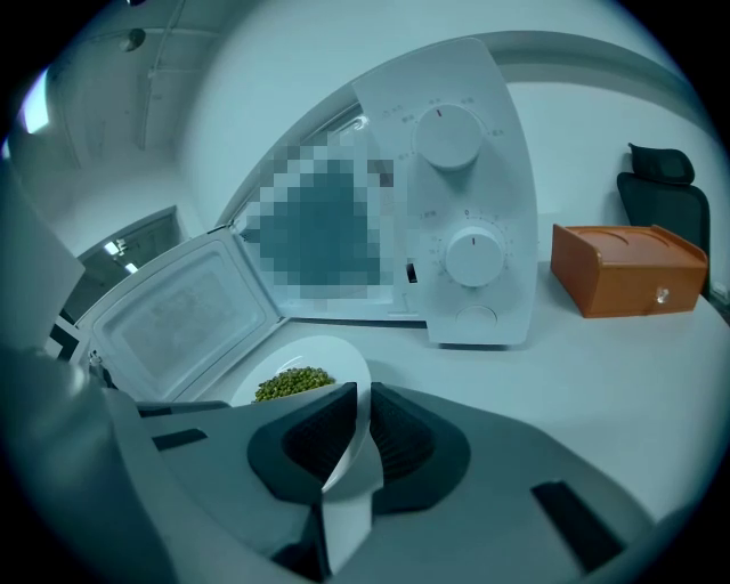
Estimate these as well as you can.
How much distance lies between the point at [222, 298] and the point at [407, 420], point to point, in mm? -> About 372 mm.
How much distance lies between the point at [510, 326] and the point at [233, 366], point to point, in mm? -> About 454 mm.
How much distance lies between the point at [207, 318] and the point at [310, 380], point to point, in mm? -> About 283 mm.
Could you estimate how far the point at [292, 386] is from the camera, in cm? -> About 13.7 cm.
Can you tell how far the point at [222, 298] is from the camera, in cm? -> About 28.3 cm.
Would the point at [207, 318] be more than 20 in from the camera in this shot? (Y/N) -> N.
